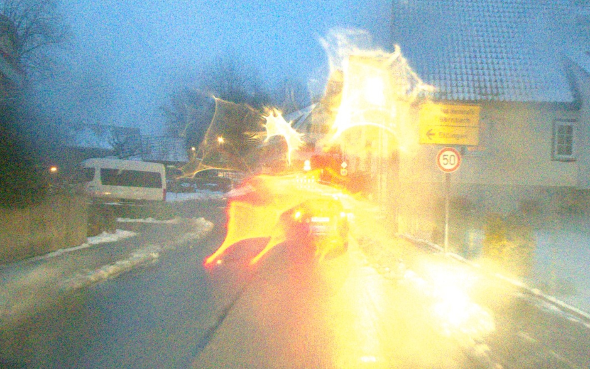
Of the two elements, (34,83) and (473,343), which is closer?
(473,343)

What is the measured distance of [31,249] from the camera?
1392 centimetres

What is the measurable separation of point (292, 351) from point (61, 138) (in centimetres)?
946

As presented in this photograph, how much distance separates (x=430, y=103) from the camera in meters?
16.2

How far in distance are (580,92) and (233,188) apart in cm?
4230

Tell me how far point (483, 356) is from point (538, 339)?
2.25ft

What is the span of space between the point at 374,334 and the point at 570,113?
1903 cm

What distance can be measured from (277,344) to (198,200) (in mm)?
49973

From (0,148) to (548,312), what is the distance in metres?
9.55

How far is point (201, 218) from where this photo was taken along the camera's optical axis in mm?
32694

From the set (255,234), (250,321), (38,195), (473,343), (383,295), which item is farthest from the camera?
(255,234)

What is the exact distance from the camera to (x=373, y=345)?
23.2 ft

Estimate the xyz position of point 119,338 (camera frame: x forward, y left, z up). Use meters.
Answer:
(7.37, 1.90, -1.60)

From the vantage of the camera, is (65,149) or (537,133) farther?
(537,133)

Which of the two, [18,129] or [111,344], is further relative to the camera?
[18,129]

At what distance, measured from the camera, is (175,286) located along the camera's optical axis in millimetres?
11343

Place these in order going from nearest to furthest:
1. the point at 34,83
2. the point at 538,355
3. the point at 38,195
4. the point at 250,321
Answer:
the point at 538,355
the point at 250,321
the point at 38,195
the point at 34,83

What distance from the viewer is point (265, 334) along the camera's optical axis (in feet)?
24.8

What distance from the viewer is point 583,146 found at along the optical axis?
76.3 ft

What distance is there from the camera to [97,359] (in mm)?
6635

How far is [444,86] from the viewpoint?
52.9 ft

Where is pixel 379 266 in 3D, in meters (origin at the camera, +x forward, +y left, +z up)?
(14.66, -1.87, -1.73)

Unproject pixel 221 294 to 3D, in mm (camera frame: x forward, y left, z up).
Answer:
(10674, 1169, -1659)
